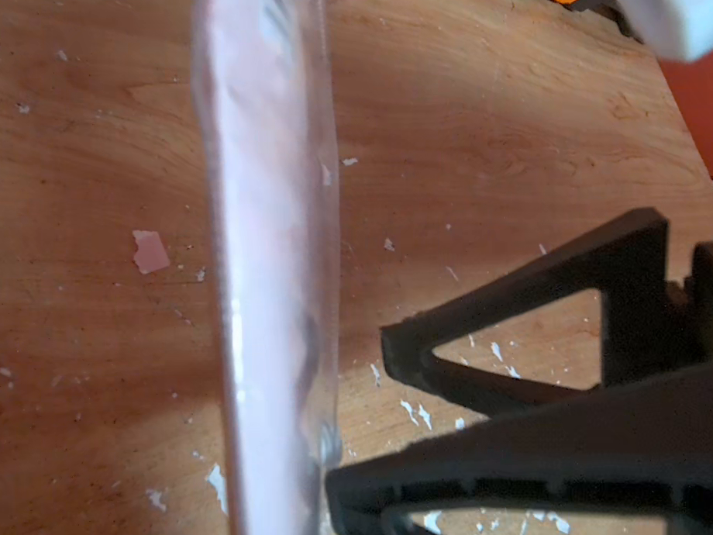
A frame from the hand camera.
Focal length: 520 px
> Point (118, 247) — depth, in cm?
16.9 cm
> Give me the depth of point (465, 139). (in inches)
13.4 in
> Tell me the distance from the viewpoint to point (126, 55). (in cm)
19.8 cm
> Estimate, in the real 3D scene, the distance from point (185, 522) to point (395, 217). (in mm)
168 mm
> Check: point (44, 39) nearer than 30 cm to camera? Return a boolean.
True
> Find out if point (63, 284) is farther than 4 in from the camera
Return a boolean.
True
